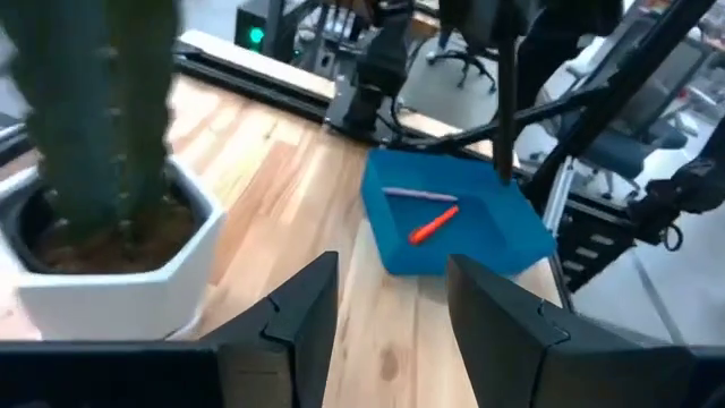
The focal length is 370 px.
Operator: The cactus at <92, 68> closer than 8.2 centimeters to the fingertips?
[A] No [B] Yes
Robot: [A] No
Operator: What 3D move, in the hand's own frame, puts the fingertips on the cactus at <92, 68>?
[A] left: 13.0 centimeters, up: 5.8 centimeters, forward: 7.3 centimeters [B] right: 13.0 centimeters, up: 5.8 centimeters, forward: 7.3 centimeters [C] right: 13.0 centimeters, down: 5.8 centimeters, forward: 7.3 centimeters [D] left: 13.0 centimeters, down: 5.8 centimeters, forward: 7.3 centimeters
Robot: [A] left: 13.0 centimeters, up: 5.8 centimeters, forward: 7.3 centimeters
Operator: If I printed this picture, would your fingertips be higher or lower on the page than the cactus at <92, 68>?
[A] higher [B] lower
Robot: [B] lower
